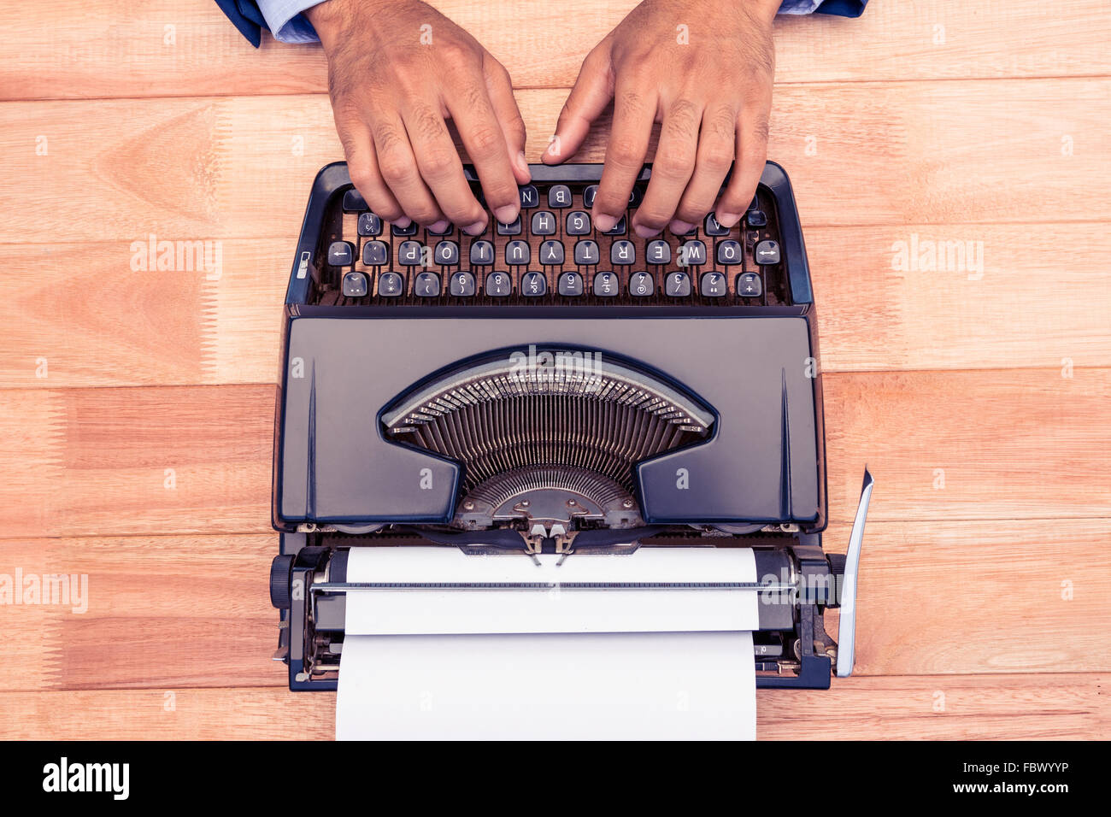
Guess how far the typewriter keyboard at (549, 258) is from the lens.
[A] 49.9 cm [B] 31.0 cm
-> A
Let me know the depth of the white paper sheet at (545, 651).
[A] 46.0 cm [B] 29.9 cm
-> A
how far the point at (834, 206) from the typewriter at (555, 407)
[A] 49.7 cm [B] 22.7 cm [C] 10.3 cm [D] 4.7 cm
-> B
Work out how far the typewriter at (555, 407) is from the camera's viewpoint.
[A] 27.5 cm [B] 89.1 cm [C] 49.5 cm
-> C
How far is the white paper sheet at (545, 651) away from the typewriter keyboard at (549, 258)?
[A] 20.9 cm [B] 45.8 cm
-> A
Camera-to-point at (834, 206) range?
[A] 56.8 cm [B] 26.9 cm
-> A
